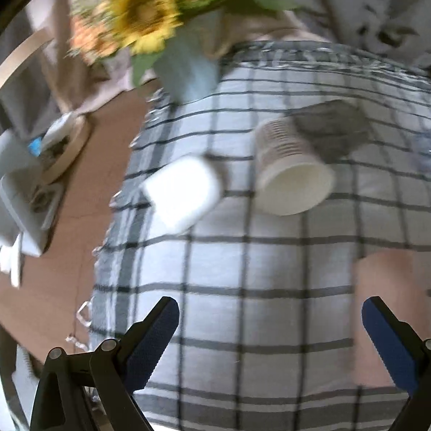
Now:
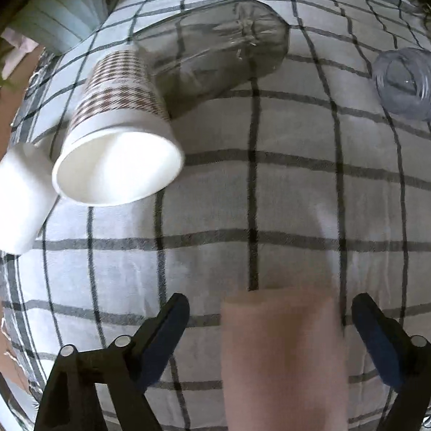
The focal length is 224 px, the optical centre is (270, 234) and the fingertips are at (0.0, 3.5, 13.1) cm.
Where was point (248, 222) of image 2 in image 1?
[356, 232]
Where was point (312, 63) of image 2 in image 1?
[377, 144]
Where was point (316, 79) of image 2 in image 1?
[380, 154]
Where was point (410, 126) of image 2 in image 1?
out of view
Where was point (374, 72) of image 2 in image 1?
[411, 147]
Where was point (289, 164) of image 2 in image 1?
[374, 202]
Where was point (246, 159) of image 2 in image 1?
[351, 199]
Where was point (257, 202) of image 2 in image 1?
[360, 221]
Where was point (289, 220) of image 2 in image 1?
[379, 232]
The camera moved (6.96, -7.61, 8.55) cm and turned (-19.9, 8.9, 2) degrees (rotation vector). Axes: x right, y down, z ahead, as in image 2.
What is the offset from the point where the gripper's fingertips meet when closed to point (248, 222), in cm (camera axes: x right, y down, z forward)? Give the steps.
Same point in image 1: (356, 232)
Lens distortion: too large to triangulate
Depth by eye ≈ 13.6 cm
Right of the camera = (x - centre x) · depth / focal length = (248 - 270) · 13.6 / 224 = -1.3 cm
Down from the camera = (y - centre y) · depth / focal length = (222 - 234) · 13.6 / 224 = -0.7 cm
Offset = (right, down, depth) - fingertips = (-1.3, -0.7, 13.6) - (0.0, 3.5, 13.1) = (-1.3, -4.2, 0.5) cm
Between the fingers? no
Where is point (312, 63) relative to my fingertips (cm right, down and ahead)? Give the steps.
Same point in image 1: (377, 144)
Lens distortion: too large to triangulate
Depth by eye ≈ 14.5 cm
Right of the camera ≈ 3.5 cm
Down from the camera ≈ -14.3 cm
Offset = (right, down, depth) - fingertips = (3.5, -14.3, 14.5) - (0.0, 3.5, 13.1) = (3.5, -17.8, 1.4) cm
Between the fingers? no
